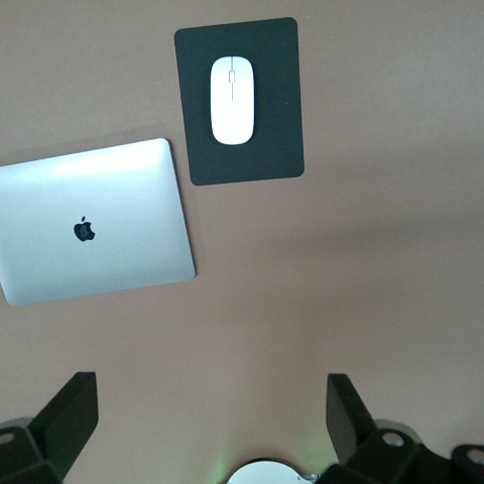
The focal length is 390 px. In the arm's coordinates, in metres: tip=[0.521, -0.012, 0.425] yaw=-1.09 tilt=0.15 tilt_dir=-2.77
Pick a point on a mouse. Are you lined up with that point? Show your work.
Mouse: at (231, 73)
Spot straight below the gripper: (233, 221)
Error right in the picture ≈ 0.002 m
Error up in the picture ≈ 0.201 m
Picture right, in the arm's axes = (cos(yaw), sin(yaw)) = (cos(-1.09), sin(-1.09)) = (0.462, -0.887)
Picture up, in the arm's axes = (-sin(yaw), cos(yaw)) = (0.887, 0.462)
Move = error right * picture right + error up * picture up = 0.002 * (0.462, -0.887) + 0.201 * (0.887, 0.462) = (0.179, 0.091) m
Goal = tip + move = (0.521, -0.012) + (0.179, 0.091) = (0.700, 0.079) m
Length of the move = sqrt(0.179^2 + 0.091^2) = 0.201 m
Lined up (within 0.02 m)? 0.201 >= 0.02, so no
